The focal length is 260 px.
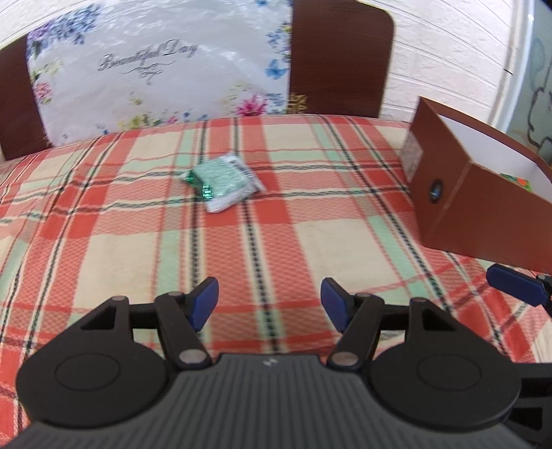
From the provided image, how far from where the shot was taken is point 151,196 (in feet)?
0.824

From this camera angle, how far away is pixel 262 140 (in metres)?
0.342

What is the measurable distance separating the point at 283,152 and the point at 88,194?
0.249 meters

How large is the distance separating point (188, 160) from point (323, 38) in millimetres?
307

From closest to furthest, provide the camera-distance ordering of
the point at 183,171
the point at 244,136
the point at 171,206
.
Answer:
the point at 171,206 < the point at 183,171 < the point at 244,136

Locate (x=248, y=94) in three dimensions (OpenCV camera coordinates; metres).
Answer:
(-0.035, -0.218, 0.400)

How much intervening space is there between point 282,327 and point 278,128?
0.983ft

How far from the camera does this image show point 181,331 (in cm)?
7.1

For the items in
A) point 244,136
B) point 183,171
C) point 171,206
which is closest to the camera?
point 171,206

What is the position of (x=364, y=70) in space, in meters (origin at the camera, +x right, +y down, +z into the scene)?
(0.179, -0.284, 0.397)

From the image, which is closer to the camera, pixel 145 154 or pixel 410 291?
pixel 410 291

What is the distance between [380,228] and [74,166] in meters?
0.405

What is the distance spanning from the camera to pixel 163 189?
0.260 meters

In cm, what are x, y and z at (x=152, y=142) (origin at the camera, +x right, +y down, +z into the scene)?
(-16.7, -11.4, 33.0)

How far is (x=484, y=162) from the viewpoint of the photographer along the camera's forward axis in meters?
0.294

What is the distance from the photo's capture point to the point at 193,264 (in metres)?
0.196

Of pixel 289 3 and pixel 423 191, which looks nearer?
pixel 423 191

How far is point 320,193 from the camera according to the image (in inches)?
10.70

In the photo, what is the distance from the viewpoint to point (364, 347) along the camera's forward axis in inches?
2.48

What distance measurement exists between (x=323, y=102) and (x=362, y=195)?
247mm

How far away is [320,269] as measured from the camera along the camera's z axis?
0.658 ft

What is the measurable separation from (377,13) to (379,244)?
42.0cm

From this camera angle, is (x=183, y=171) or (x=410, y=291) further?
(x=183, y=171)
